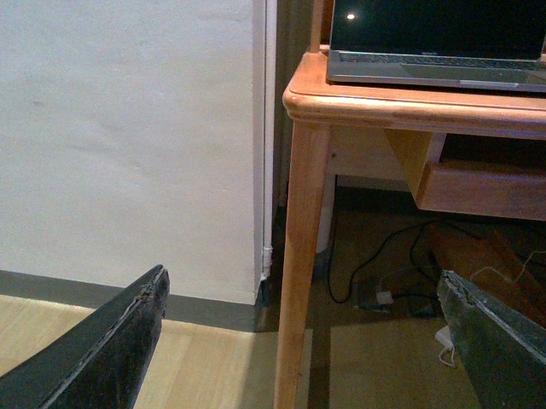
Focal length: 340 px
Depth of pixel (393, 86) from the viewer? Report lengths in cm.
33.8 centimeters
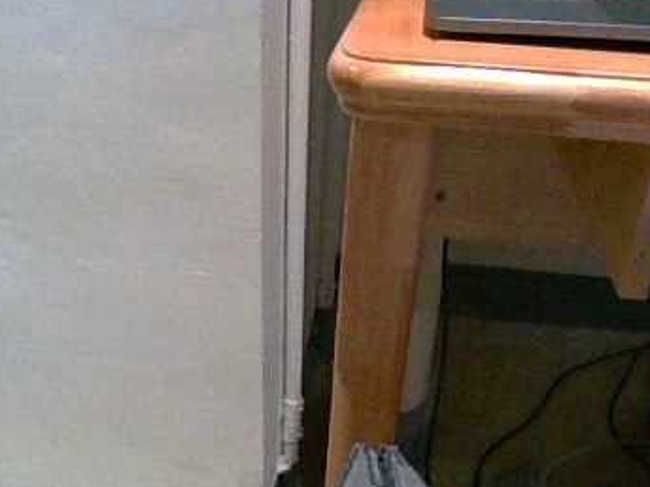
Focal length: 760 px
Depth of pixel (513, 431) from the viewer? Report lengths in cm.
130.3 centimeters
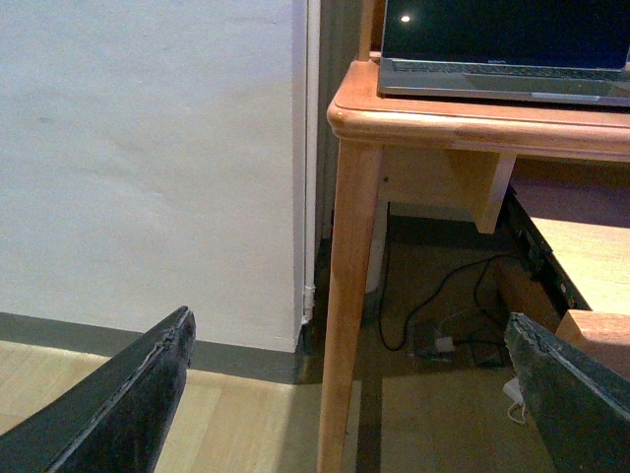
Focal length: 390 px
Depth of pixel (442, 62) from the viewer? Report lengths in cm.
48.8 centimeters
